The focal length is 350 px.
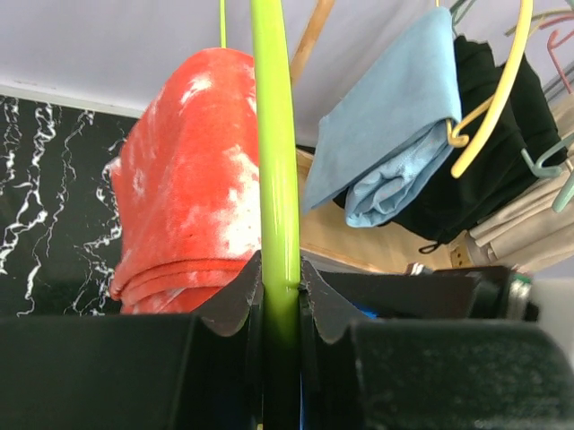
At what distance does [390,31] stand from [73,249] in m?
0.670

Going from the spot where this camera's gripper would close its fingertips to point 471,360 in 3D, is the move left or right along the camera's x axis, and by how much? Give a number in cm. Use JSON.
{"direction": "right", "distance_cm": 1.9}

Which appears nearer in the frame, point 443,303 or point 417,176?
point 443,303

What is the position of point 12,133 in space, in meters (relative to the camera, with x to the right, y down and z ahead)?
(-0.464, -0.143, 0.580)

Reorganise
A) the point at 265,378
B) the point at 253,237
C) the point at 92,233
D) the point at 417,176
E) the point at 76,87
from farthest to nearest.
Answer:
the point at 76,87, the point at 92,233, the point at 417,176, the point at 253,237, the point at 265,378

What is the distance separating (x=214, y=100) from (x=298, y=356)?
0.558 ft

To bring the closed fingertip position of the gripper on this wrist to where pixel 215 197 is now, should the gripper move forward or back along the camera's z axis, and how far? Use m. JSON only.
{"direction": "forward", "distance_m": 0.046}

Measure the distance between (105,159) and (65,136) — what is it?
3.18 inches

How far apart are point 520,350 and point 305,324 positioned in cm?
5.0

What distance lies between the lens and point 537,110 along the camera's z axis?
463mm

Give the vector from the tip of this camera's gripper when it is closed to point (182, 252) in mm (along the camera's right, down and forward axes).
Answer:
(-54, -1, 37)

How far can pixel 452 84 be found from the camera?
39.1 centimetres

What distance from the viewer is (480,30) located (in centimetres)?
68.6

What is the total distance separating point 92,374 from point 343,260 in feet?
2.051

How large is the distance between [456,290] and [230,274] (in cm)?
10.7

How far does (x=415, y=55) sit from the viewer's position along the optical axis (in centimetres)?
45.6

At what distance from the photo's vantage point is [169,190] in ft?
0.667

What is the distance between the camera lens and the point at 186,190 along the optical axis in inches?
7.83

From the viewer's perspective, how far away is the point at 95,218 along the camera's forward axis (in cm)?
55.8

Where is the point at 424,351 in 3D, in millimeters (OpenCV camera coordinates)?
(13, 12, 32)

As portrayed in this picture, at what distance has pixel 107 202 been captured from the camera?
1.900 ft

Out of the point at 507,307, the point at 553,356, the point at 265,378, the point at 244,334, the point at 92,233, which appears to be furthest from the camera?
the point at 92,233

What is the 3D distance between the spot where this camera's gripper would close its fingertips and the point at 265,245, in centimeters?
4.7

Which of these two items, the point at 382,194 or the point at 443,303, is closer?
the point at 443,303

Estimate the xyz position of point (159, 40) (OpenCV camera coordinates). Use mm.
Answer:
(-226, -311, 606)

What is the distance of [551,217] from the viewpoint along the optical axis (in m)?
0.510

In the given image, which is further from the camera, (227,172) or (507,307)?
(227,172)
